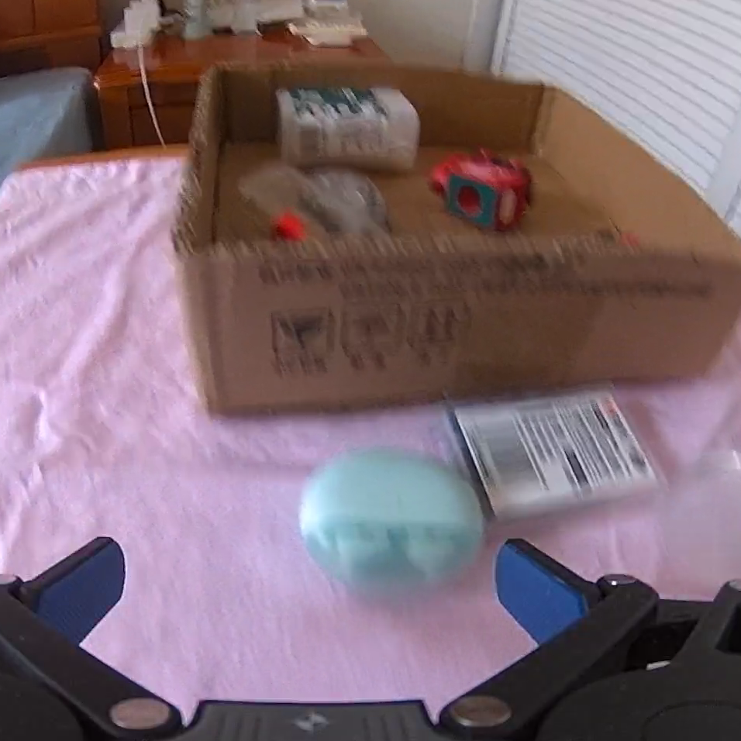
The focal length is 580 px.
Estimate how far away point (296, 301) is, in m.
0.183
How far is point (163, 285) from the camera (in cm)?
27.9
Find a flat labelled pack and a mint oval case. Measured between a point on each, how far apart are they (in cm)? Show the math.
Flat labelled pack: pixel (554, 453), depth ≈ 20.7 cm
Mint oval case: pixel (391, 518), depth ≈ 17.4 cm
Offset in the image plane ≈ 7.0 cm
Depth offset = 20.7 − 17.4 = 3.3 cm
Total distance = √(offset in the image plane² + depth offset²) = √(7.0² + 3.3²) = 7.7 cm
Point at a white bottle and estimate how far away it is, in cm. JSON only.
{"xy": [349, 123], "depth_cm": 31.2}
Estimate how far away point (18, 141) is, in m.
0.609
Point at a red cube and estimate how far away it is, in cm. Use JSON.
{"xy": [480, 189], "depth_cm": 27.9}
